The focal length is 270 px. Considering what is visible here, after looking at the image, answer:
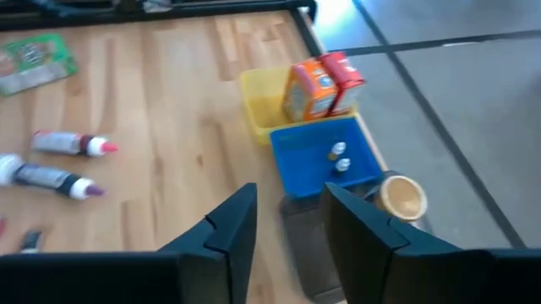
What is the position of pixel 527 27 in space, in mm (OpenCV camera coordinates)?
(2195, -1047, 2332)

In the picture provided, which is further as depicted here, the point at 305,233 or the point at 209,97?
the point at 209,97

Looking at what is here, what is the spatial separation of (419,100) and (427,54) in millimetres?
489

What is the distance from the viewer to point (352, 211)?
79 millimetres

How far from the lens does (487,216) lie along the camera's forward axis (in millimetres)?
1432

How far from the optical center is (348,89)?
0.422 metres

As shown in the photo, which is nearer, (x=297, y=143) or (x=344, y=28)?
(x=297, y=143)

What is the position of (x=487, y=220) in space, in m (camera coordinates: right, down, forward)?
(1.132, 0.366, 1.421)

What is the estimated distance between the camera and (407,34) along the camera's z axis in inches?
82.80

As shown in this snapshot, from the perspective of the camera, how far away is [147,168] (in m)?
0.445

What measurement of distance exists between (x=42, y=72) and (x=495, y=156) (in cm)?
210.4

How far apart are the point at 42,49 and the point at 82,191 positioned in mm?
291

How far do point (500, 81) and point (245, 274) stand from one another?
2.579 meters

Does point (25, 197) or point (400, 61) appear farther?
point (400, 61)

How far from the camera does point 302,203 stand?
447mm

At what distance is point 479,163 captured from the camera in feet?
5.238

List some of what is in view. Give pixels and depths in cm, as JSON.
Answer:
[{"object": "red box", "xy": [341, 71], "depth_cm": 42.3}, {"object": "brown cup", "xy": [400, 196], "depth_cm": 34.8}]

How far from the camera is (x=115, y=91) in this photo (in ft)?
1.670
